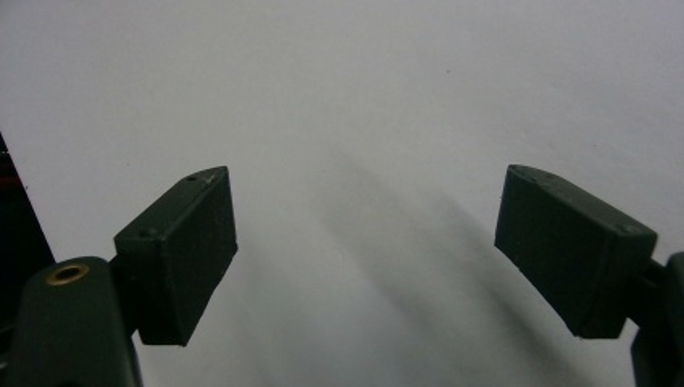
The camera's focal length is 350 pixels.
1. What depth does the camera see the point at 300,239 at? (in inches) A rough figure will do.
Around 5 in.
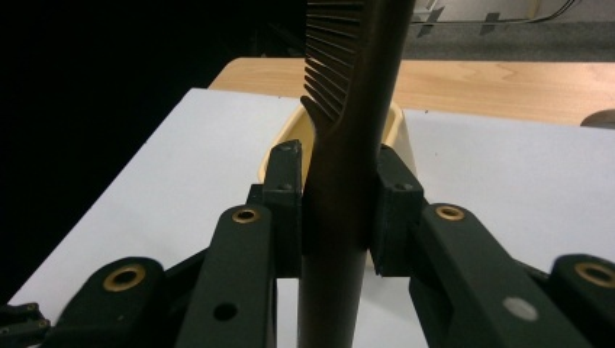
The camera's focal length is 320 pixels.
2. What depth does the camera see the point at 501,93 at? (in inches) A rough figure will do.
Around 13 in.
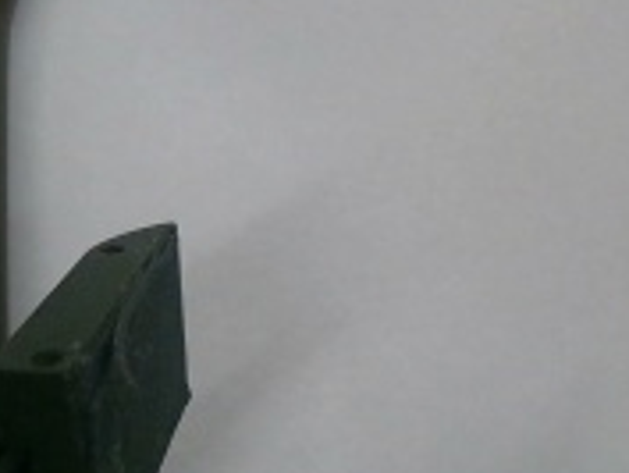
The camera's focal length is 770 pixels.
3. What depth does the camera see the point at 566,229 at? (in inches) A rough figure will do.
Around 8 in.
